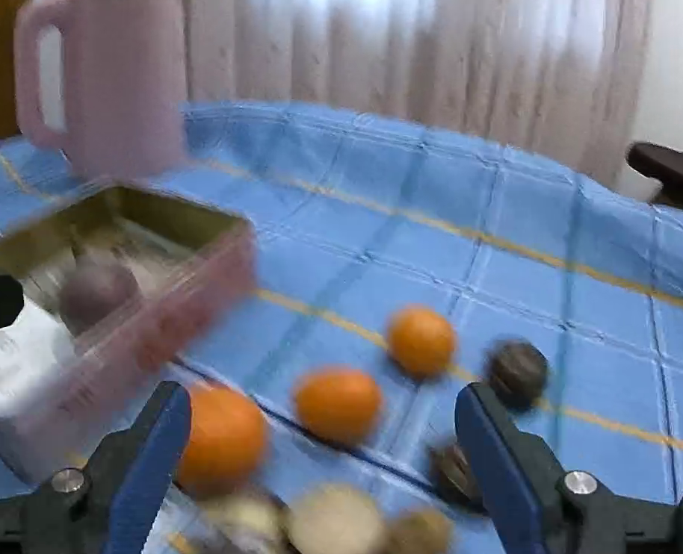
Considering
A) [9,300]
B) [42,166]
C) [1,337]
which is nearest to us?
[9,300]

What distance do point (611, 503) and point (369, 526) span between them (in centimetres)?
9.3

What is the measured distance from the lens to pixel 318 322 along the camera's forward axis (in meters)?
0.28

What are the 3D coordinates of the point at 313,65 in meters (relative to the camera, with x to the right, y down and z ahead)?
(-0.072, -0.577, 1.156)

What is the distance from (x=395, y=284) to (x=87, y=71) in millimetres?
363

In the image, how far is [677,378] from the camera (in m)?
0.24

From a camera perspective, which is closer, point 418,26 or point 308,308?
point 308,308

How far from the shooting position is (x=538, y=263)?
349 millimetres

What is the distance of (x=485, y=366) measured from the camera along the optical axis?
0.827ft

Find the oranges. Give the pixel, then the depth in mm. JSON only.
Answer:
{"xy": [338, 404], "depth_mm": 192}

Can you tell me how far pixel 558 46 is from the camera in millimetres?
1567

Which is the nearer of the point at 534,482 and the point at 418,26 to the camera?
the point at 534,482

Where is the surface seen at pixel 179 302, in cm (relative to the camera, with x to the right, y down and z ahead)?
(-8.4, 1.4, 22.8)

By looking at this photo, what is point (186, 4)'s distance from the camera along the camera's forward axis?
0.89 m

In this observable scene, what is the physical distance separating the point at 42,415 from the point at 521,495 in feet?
0.58

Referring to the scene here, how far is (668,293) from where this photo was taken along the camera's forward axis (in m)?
0.31

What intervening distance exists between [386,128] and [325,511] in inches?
15.12

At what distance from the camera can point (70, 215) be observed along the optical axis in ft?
0.99
